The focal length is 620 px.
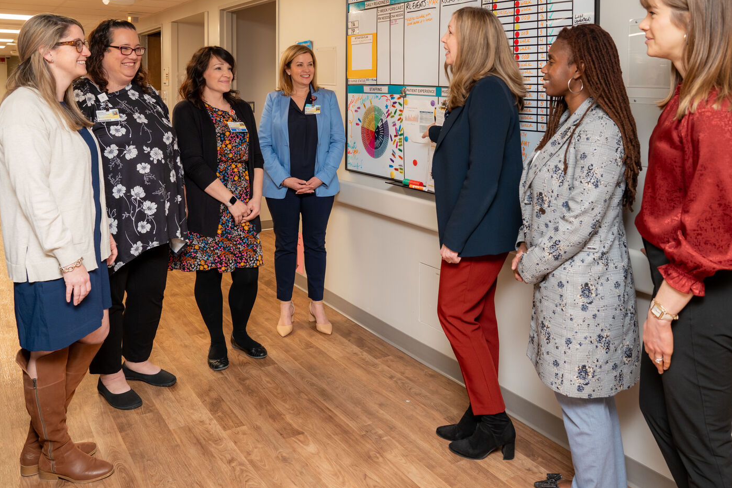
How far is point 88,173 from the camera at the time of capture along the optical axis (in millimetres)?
2022

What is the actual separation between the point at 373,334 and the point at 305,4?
2348mm

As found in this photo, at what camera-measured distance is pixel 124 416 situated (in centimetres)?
280

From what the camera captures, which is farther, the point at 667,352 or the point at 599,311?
the point at 599,311

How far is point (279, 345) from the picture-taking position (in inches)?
144

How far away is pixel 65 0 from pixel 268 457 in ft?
21.6

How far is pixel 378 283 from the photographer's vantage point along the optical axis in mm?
3795

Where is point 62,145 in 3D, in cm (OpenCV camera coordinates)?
(-93, -30, 193)

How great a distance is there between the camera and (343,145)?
368 centimetres

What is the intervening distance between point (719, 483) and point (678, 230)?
64 centimetres

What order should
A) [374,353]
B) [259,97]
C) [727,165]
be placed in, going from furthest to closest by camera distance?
[259,97]
[374,353]
[727,165]

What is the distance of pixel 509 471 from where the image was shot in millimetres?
2362

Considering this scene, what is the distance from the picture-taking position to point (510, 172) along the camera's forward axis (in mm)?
2241

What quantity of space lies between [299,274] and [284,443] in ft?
7.43

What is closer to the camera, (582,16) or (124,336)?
(582,16)

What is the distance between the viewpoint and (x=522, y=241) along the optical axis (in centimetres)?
214

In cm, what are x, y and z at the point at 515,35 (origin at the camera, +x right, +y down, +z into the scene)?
(62, -86, 256)

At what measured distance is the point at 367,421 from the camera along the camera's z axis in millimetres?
2753

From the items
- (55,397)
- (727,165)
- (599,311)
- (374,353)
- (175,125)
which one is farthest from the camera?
(374,353)

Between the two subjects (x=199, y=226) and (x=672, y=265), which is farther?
(x=199, y=226)

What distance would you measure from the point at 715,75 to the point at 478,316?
1.37 m

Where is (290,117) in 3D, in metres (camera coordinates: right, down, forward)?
(-0.43, -0.72, 3.57)

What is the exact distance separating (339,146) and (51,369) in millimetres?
2047
